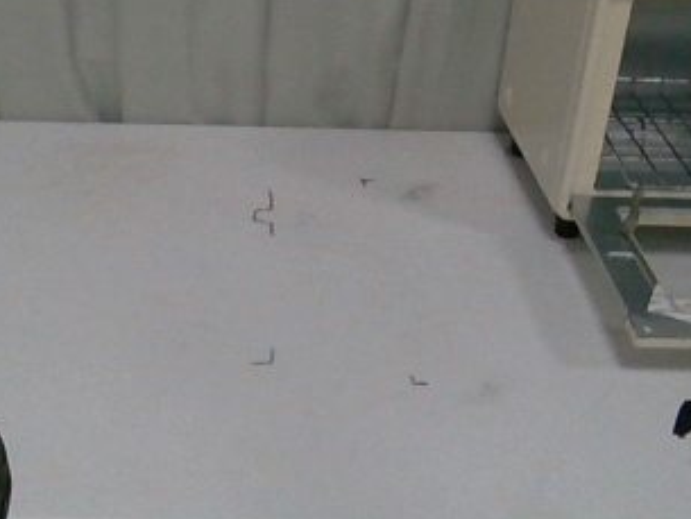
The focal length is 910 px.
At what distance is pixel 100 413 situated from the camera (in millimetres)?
482

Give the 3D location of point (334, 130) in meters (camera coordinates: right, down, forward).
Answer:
(-0.011, -0.116, 0.815)

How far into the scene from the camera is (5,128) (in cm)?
81.5

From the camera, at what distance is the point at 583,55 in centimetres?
58.1

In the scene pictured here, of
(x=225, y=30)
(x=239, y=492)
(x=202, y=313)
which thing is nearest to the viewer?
(x=239, y=492)

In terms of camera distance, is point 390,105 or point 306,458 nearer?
point 306,458

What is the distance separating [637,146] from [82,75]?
0.462 meters

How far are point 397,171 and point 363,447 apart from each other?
35.5 cm

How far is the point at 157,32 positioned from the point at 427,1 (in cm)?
22.5

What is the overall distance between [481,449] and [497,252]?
8.39 inches

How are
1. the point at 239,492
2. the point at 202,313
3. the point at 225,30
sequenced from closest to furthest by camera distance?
the point at 239,492 < the point at 202,313 < the point at 225,30

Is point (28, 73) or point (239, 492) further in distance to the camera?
point (28, 73)

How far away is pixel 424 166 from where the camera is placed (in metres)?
0.793

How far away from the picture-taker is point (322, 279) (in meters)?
0.612

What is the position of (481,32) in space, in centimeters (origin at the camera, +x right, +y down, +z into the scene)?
(11.1, -18.8, 75.6)

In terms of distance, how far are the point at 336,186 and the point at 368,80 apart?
0.103 metres

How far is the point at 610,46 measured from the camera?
0.576 meters

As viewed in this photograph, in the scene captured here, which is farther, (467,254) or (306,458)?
(467,254)

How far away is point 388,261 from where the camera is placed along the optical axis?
0.640m

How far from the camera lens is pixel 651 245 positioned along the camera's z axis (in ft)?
2.061

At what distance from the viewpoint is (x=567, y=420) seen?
501mm

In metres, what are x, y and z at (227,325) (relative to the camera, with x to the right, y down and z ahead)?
(-0.074, 0.041, 0.558)

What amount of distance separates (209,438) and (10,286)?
0.199 m
